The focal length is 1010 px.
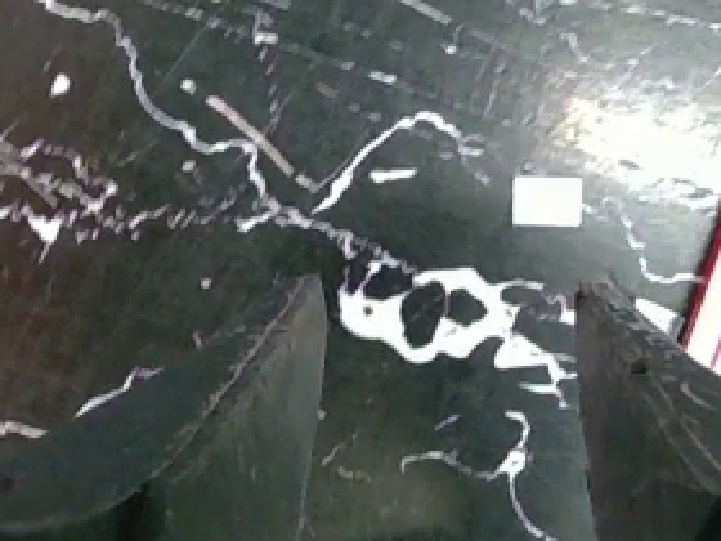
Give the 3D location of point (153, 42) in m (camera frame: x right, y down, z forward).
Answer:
(-0.053, -0.059, 0.259)

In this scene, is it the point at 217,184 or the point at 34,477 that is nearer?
the point at 34,477

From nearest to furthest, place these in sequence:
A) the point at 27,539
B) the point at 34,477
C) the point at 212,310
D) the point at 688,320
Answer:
the point at 27,539
the point at 34,477
the point at 688,320
the point at 212,310

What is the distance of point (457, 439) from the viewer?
0.254m

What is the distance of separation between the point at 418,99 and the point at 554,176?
39mm

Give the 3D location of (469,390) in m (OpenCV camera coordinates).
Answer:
(0.028, 0.030, 0.253)

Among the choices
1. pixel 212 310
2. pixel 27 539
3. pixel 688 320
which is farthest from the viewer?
pixel 212 310

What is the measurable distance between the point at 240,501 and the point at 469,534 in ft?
0.536

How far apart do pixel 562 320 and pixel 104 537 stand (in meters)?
0.195

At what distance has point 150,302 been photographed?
0.263 metres

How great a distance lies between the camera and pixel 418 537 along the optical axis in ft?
0.845

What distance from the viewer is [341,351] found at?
0.844 ft

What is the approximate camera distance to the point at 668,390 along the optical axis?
0.101m

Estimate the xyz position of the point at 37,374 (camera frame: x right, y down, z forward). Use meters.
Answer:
(-0.082, 0.026, 0.269)

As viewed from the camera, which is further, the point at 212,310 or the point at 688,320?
the point at 212,310

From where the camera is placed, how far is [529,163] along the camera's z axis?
247 mm

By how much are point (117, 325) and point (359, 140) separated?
7.8cm

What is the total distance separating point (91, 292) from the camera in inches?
10.46

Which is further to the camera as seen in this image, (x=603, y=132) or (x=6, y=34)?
(x=6, y=34)

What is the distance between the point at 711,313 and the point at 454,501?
79 mm

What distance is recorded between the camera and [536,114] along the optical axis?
24.6 centimetres

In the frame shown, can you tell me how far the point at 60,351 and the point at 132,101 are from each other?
0.067 meters

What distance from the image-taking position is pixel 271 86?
0.255 metres
